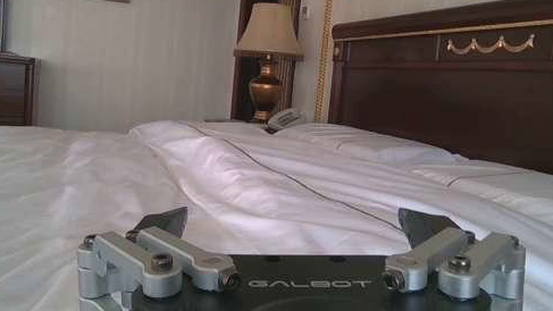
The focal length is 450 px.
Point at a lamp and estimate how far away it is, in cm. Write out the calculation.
Location: (269, 36)
Edges: (256, 3), (279, 96)
Apparent span = sqrt((279 - 256)^2 + (96 - 3)^2) = 96 px
Real span ≈ 56.0 cm
Depth = focal length * real span / apparent span = 450 * 56.0 / 96 = 262.5 cm
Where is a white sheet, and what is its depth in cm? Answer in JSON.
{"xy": [9, 199], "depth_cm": 76.2}
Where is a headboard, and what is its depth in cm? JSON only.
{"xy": [524, 82], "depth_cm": 133.8}
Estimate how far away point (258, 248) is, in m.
0.585
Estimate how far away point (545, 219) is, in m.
0.816
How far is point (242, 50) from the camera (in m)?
2.580
